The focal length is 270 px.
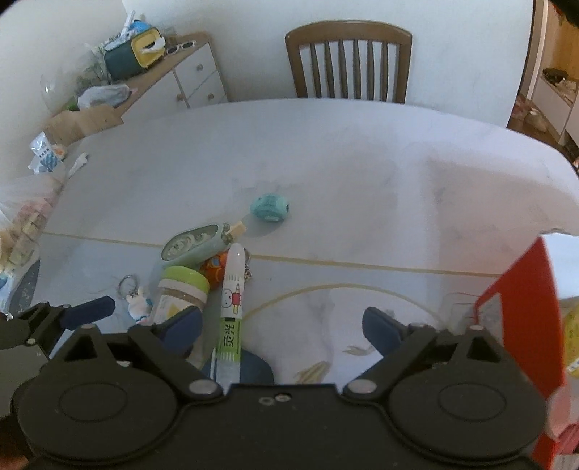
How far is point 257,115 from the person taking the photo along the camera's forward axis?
0.41 metres

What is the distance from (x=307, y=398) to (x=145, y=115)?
31.39 inches

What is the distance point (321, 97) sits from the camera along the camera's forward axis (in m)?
0.95

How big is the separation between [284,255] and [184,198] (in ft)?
0.54

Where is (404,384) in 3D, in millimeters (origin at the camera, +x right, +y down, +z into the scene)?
(29, 33, 54)

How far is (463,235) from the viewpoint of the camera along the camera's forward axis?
23.7 cm

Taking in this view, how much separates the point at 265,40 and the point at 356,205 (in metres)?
0.94

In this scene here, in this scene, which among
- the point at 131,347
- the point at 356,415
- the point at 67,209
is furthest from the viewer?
the point at 67,209

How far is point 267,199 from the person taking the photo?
0.27m

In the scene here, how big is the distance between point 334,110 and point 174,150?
264mm

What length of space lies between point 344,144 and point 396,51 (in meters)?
0.79

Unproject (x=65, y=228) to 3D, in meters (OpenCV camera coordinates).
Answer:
(-0.385, -0.033, 0.359)

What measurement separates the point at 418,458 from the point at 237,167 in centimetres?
35.1

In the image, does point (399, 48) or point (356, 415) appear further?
point (399, 48)

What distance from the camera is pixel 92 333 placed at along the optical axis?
0.231 ft

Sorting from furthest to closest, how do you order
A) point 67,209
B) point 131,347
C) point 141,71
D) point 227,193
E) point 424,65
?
point 424,65 → point 141,71 → point 67,209 → point 227,193 → point 131,347

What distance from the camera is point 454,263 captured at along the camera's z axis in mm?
224

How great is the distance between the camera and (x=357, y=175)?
30.1 centimetres

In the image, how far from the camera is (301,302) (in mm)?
233

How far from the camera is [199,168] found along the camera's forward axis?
35.7 cm

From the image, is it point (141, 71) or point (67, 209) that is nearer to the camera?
point (67, 209)

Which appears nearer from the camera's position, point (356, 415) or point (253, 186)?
point (356, 415)

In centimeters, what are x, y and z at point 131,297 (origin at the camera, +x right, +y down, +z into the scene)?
(-16.0, 5.3, 24.9)
